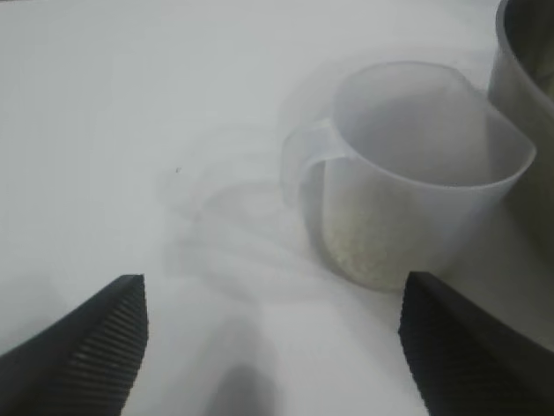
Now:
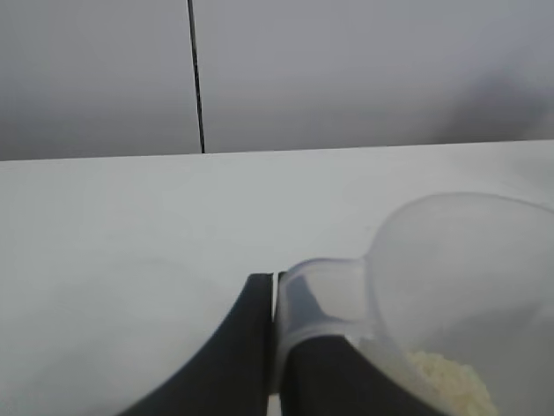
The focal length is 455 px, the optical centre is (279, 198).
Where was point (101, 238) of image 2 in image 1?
[51, 56]
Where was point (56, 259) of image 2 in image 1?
[9, 75]
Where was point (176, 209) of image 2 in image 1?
[124, 30]
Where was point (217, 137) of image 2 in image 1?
out of view
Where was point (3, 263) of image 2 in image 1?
out of view
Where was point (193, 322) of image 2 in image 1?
[152, 114]
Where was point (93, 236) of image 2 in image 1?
[43, 55]
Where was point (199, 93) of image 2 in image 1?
out of view
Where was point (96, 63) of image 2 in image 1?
out of view
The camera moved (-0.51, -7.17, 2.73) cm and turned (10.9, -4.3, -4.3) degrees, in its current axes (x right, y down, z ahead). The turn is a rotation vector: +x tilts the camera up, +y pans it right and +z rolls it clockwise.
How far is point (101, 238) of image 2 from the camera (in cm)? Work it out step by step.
Match in image 1: (51, 56)
Lens distortion: small
With the camera's turn undone = (51, 56) rotated by (-10.9, 4.3, 4.3) degrees = (108, 136)
Parallax in y = 136 - 238 = -102 px
Pixels from centre = 136 - 198 = -62 px
Depth = (focal length × move down - pixels from centre × move ahead) / parallax = (455 × (-7.17) - (-62) × 2.73) / (-102) = (-3262.35 - (-169.26)) / (-102) = -3093.09 / (-102) = 30.3 cm
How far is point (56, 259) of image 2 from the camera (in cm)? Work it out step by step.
Match in image 1: (9, 75)
Lens distortion: small
With the camera's turn undone = (9, 75) rotated by (-10.9, 4.3, 4.3) degrees = (68, 150)
Parallax in y = 150 - 259 = -109 px
Pixels from centre = 150 - 198 = -48 px
Depth = (focal length × move down - pixels from centre × move ahead) / parallax = (455 × (-7.17) - (-48) × 2.73) / (-109) = (-3262.35 - (-131.04)) / (-109) = -3131.31 / (-109) = 28.7 cm
